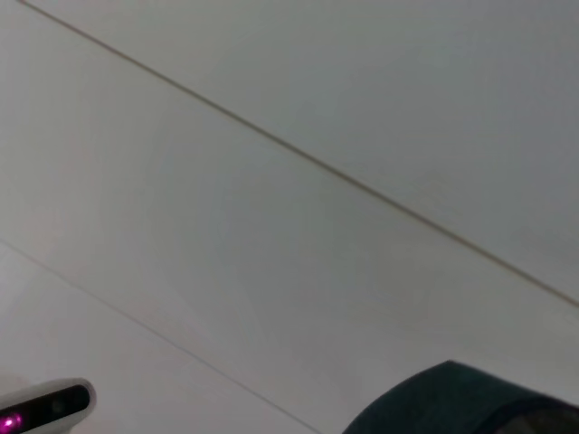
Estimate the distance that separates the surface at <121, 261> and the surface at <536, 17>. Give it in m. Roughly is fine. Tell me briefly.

I'd say 0.50 m.

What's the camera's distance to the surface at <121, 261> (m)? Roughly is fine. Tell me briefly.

I'd estimate 0.64 m.

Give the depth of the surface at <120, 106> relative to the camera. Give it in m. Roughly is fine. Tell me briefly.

That's 0.48 m.

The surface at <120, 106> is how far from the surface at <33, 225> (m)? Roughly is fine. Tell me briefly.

About 0.27 m apart.

